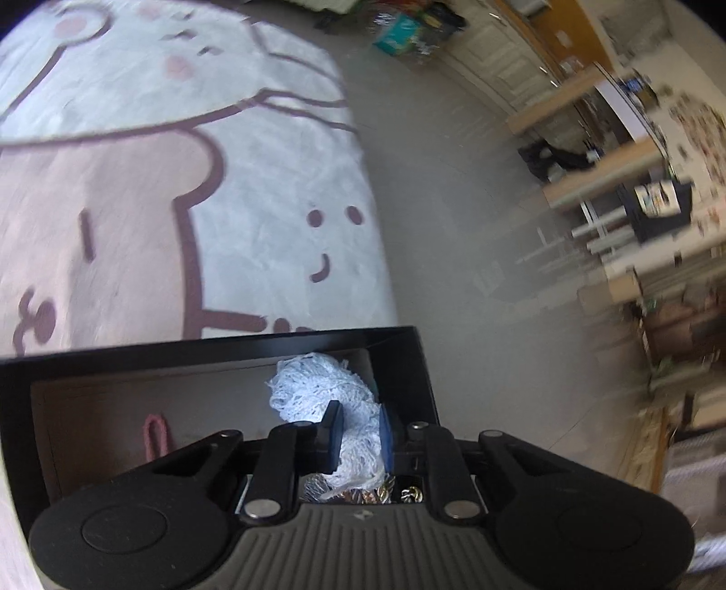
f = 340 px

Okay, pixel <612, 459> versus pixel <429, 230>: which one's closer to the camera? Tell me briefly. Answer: Pixel <429, 230>, I think.
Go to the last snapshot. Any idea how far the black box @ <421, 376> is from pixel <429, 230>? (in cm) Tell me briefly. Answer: Just about 55.3 centimetres.
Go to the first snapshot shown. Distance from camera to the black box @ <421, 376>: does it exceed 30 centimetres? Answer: no
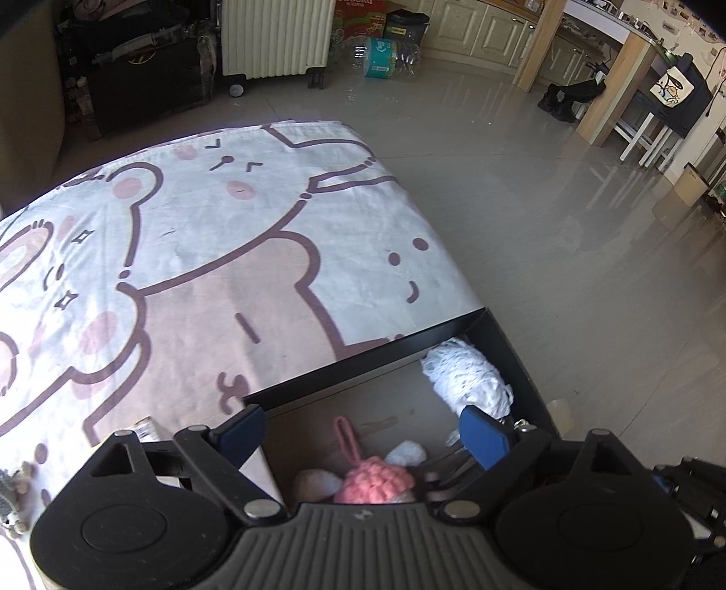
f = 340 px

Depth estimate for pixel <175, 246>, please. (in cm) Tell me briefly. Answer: Around 32.0 centimetres.
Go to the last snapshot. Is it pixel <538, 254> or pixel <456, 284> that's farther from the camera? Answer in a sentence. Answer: Pixel <538, 254> is more distant.
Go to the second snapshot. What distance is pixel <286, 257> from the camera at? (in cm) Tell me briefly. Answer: Approximately 33.4 centimetres.
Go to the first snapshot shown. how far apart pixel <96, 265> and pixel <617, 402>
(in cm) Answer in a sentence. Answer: I'd say 193.7 centimetres.
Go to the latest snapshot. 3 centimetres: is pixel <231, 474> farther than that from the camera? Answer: yes
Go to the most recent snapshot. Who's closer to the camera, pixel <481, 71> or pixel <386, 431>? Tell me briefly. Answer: Looks like pixel <386, 431>.
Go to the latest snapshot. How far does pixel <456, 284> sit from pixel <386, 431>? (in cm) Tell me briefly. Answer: Estimated: 18.6 centimetres.
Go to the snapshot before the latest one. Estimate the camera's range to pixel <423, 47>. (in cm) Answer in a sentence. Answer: Pixel <423, 47> sits about 87.7 centimetres away.
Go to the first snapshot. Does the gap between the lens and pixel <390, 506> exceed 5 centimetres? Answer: yes
